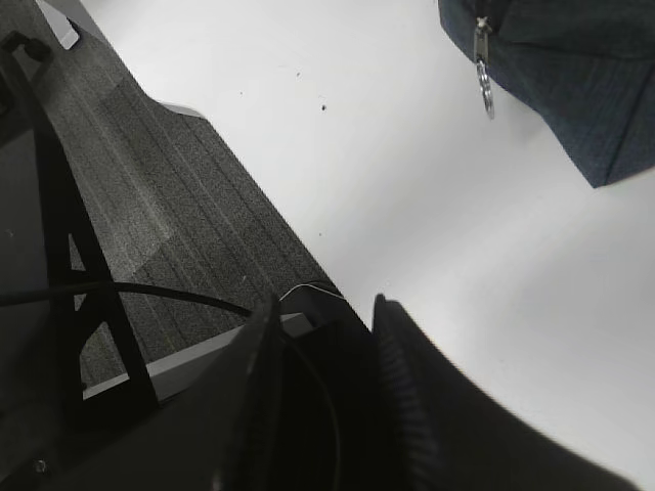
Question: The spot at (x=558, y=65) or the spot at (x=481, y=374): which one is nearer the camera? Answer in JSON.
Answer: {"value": "spot at (x=558, y=65)"}

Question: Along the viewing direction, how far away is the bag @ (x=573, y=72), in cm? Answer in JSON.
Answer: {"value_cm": 18.3}

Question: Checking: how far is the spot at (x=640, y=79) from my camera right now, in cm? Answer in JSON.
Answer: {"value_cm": 17.4}

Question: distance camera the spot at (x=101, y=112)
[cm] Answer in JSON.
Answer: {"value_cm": 160.0}

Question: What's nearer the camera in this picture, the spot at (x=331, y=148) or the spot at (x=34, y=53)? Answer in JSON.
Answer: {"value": "spot at (x=331, y=148)"}

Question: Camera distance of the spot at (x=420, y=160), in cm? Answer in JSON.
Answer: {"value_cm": 28.7}

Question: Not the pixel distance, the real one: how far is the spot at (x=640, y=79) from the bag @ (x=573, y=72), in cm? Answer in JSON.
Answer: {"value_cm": 2.1}

